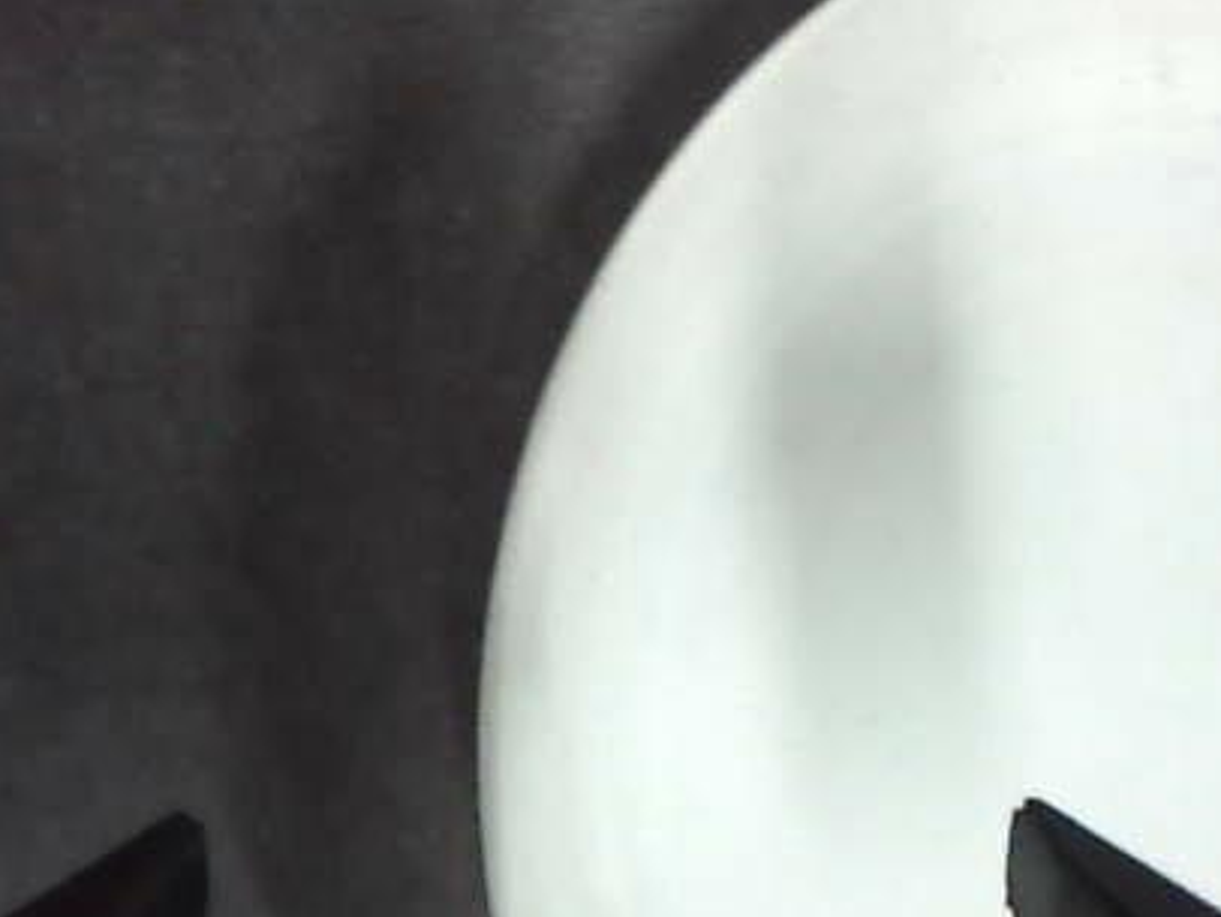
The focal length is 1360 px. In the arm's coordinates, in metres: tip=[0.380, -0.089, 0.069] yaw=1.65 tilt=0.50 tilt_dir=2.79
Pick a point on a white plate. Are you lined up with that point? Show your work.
White plate: pixel (1048, 410)
Going straight down, the gripper lands at: (568, 812)
Gap right in the picture ~ 0.068 m
Gap up in the picture ~ 0.049 m
Picture right, in the arm's axes = (cos(yaw), sin(yaw)) = (cos(1.65), sin(1.65)) = (-0.079, 0.997)
Picture up, in the arm's axes = (-sin(yaw), cos(yaw)) = (-0.997, -0.079)
Move = gap right * picture right + gap up * picture up = 0.068 * (-0.079, 0.997) + 0.049 * (-0.997, -0.079) = (-0.054, 0.064) m
New position = tip + move = (0.380, -0.089) + (-0.054, 0.064) = (0.326, -0.025) m
Length of the move = sqrt((-0.054)**2 + 0.064**2) = 0.084 m
Lined up (within 0.02 m)? 0.084 >= 0.02, so no
